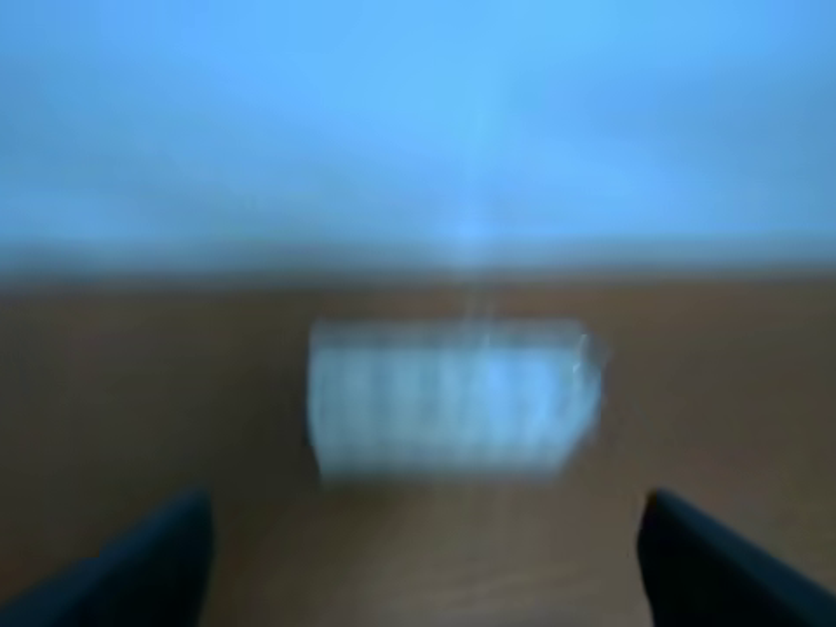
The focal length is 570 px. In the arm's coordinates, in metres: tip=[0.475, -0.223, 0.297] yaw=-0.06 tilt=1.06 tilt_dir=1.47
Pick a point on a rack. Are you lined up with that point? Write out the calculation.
Rack: at (451, 399)
Where the gripper would land if lowered straight down: below the image
Offset right in the image ≈ 0.026 m
Offset up in the image ≈ 0.127 m
Image right, in the arm's axes = (cos(yaw), sin(yaw)) = (cos(-0.06), sin(-0.06)) = (0.998, -0.060)
Image up, in the arm's axes = (-sin(yaw), cos(yaw)) = (0.060, 0.998)
Move = offset right × image right + offset up × image up = 0.026 × (0.998, -0.060) + 0.127 × (0.060, 0.998) = (0.034, 0.125) m
New position = tip + move = (0.475, -0.223) + (0.034, 0.125) = (0.509, -0.098) m
Distance to move = √(0.034² + 0.125²) = 0.130 m
Lined up (within 0.02 m)? 0.130 ≥ 0.02, so no
